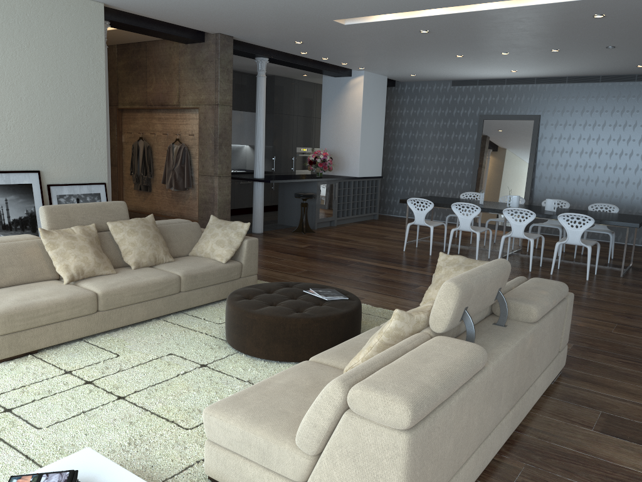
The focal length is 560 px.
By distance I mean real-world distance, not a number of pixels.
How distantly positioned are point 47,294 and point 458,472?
10.1 ft

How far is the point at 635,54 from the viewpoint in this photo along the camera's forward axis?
7.91m

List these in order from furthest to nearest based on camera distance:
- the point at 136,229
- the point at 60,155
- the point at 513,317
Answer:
the point at 60,155, the point at 136,229, the point at 513,317

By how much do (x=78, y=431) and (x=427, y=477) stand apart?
1.84 meters

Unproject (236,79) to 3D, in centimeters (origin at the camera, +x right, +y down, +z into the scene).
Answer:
(-178, -341, 1174)

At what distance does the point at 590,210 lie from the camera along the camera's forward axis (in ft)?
28.5

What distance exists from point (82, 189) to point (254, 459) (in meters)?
4.92

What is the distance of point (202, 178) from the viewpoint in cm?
820

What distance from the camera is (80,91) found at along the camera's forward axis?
20.2 feet

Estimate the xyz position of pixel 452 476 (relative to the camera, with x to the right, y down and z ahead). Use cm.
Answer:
(54, 97, 228)

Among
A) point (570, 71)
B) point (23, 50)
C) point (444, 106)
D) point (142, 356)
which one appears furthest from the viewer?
point (444, 106)

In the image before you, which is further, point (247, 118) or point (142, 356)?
point (247, 118)

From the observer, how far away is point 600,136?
33.4 ft

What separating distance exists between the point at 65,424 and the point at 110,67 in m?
7.64

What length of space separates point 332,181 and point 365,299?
5.14 meters

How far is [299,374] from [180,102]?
21.2 ft

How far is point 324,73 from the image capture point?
34.9ft

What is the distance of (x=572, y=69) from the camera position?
9.58m

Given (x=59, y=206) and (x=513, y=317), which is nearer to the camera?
(x=513, y=317)

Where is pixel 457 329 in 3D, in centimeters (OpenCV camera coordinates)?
(69, 45, 283)

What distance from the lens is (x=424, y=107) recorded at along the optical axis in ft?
39.7

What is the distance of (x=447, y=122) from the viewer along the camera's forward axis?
11.8 meters
